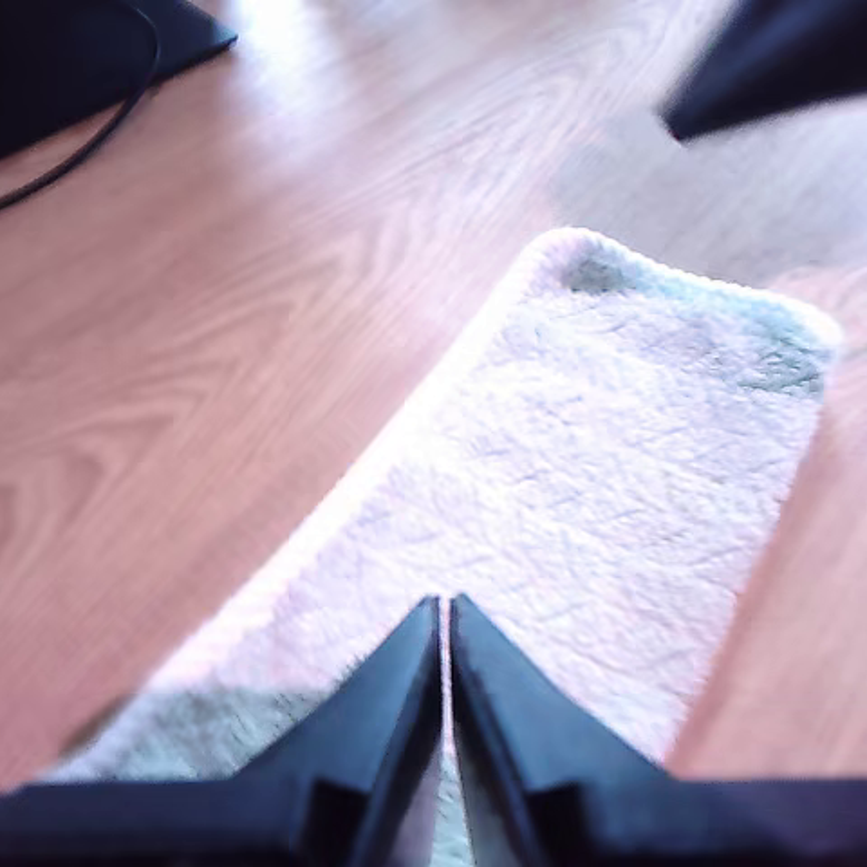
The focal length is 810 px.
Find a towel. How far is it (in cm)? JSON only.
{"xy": [587, 468], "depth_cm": 30.5}
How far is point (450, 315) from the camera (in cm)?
34.8
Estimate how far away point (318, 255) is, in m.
0.36
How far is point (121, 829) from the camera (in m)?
0.06
